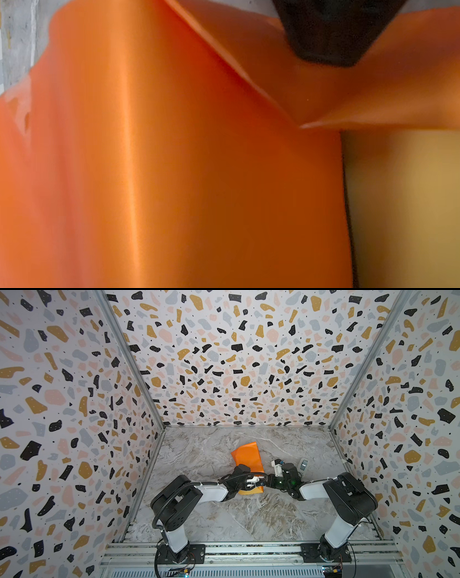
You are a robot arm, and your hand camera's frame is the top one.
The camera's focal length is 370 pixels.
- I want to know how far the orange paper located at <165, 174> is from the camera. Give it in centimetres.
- 6.5 cm
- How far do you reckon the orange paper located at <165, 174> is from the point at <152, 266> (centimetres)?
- 1.5 cm
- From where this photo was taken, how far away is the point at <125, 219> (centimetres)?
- 6.4 cm
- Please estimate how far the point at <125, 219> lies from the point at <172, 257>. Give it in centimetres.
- 1.0 cm
